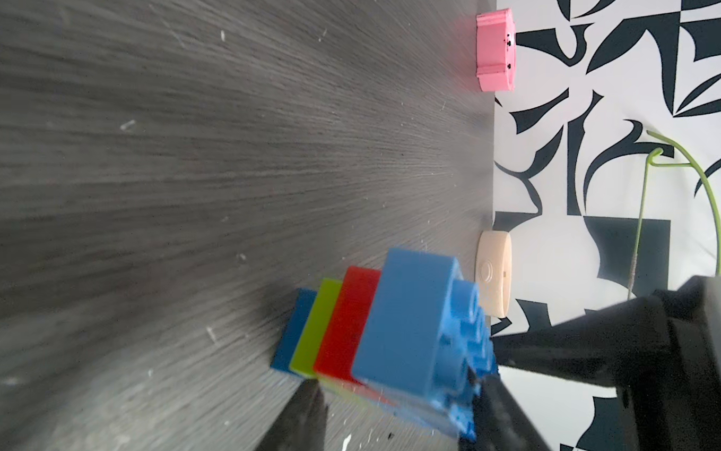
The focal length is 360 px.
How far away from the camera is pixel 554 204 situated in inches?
25.38

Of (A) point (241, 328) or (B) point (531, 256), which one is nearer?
(A) point (241, 328)

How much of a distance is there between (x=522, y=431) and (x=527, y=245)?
673mm

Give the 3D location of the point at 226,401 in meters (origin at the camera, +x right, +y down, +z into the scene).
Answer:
(-0.045, 0.056, 0.132)

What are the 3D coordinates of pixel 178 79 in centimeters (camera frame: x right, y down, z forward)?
(-5.2, -4.0, 10.6)

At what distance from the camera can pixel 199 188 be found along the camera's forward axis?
0.377 feet

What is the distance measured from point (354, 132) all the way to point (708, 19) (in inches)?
27.19

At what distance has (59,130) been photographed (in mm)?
84

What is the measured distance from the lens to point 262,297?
14.3 cm

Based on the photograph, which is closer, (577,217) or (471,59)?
(471,59)

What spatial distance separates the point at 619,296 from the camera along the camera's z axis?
1.987 feet

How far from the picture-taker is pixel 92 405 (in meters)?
0.095

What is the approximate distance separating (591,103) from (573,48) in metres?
0.102

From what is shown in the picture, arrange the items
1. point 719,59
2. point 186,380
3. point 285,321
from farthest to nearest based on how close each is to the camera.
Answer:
1. point 719,59
2. point 285,321
3. point 186,380

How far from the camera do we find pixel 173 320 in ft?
0.365

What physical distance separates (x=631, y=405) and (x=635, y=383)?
0.011m

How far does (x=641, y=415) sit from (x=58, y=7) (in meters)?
0.230

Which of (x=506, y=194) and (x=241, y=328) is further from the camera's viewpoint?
(x=506, y=194)

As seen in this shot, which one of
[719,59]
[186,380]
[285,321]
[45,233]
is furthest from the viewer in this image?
[719,59]

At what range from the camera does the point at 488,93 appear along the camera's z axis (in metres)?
0.588

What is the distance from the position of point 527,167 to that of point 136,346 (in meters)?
0.693

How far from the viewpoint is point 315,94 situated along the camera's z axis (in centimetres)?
16.2

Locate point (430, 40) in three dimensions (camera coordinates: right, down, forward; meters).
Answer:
(0.062, -0.152, 0.297)
